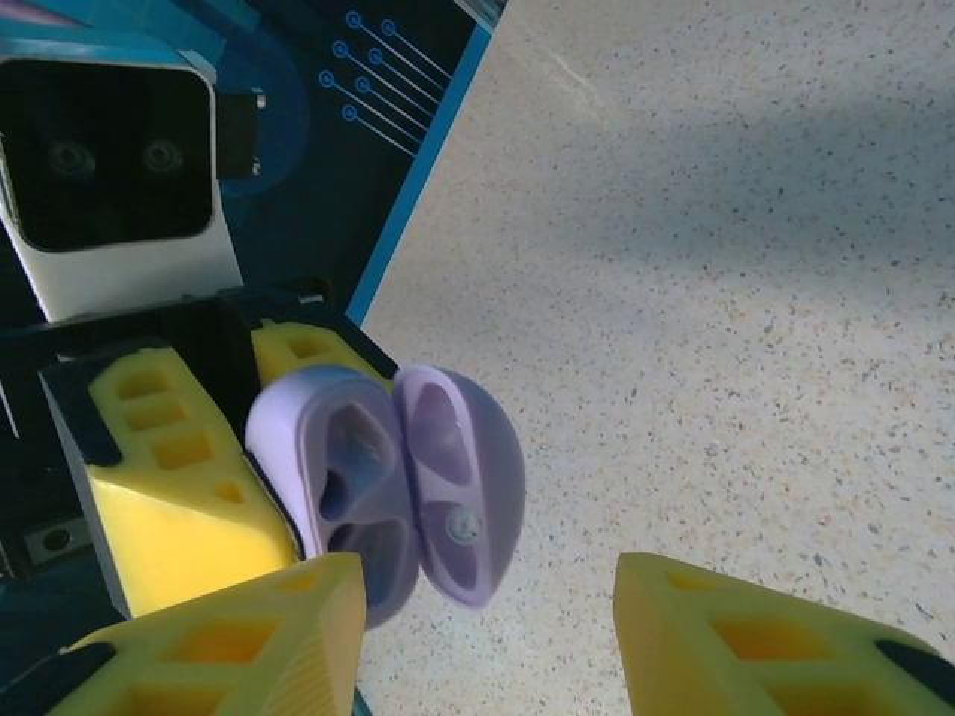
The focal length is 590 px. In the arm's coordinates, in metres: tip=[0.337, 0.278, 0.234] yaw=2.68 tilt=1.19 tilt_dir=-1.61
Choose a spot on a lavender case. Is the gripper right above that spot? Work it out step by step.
Lavender case: at (391, 494)
Spot straight below the gripper: (897, 657)
Gap right in the picture ≈ -0.015 m
Gap up in the picture ≈ 0.016 m
Picture right, in the arm's axes = (cos(yaw), sin(yaw)) = (cos(2.68), sin(2.68)) = (-0.895, 0.445)
Picture up, in the arm's axes = (-sin(yaw), cos(yaw)) = (-0.445, -0.895)
Move = gap right * picture right + gap up * picture up = -0.015 * (-0.895, 0.445) + 0.016 * (-0.445, -0.895) = (0.006, -0.021) m
New position = tip + move = (0.337, 0.278) + (0.006, -0.021) = (0.343, 0.257) m
Length of the move = sqrt(0.006^2 + (-0.021)^2) = 0.022 m
Lined up (within 0.02 m)? 0.022 >= 0.02, so no
